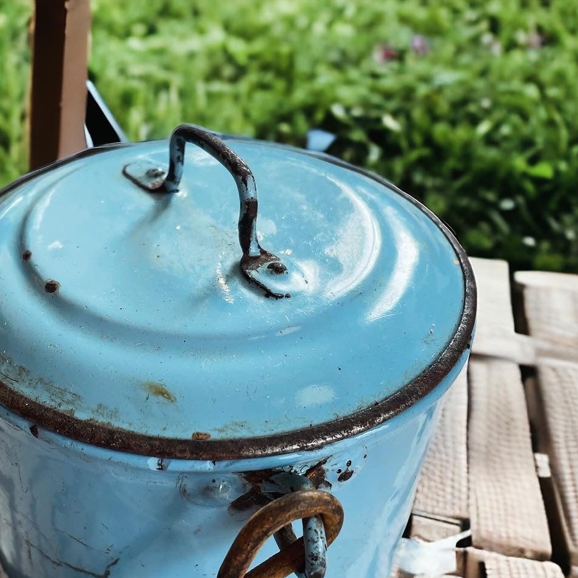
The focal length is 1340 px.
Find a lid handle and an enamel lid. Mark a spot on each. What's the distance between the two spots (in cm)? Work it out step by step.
Lid handle: at (247, 192), depth ≈ 52.7 cm
Enamel lid: at (204, 300), depth ≈ 53.3 cm
Offset across the image ≈ 4.5 cm
Depth offset = 53.3 - 52.7 = 0.6 cm
Total distance = sqrt(offset across the image^2 + depth offset^2) = sqrt(4.5^2 + 0.6^2) = 4.5 cm
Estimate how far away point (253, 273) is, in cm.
54.1
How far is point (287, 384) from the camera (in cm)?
51.7
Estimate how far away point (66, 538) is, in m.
0.566
